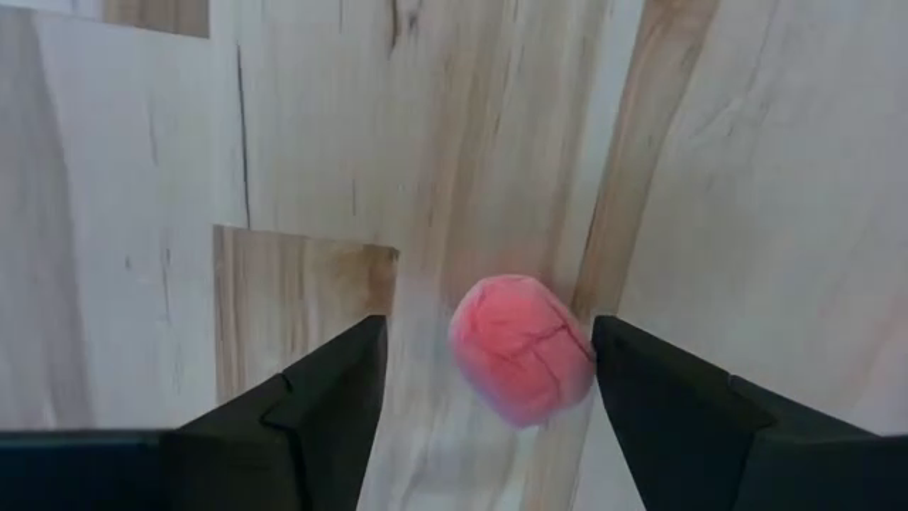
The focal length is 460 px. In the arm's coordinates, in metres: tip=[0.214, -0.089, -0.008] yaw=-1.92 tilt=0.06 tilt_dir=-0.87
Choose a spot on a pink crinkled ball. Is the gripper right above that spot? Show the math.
Pink crinkled ball: pixel (521, 349)
Where the gripper would land: (499, 339)
Gap right in the picture ≈ 0.003 m
Gap up in the picture ≈ 0.004 m
Picture right, in the arm's axes = (cos(yaw), sin(yaw)) = (cos(-1.92), sin(-1.92)) = (-0.342, -0.940)
Picture up, in the arm's axes = (-sin(yaw), cos(yaw)) = (0.940, -0.342)
Move = gap right × picture right + gap up × picture up = 0.003 × (-0.342, -0.940) + 0.004 × (0.940, -0.342) = (0.003, -0.004) m
Target = tip + move = (0.214, -0.089) + (0.003, -0.004) = (0.217, -0.093) m
Length of the move = √(0.003² + (-0.004)²) = 0.005 m
Lined up (within 0.02 m)? 0.005 < 0.02, so yes
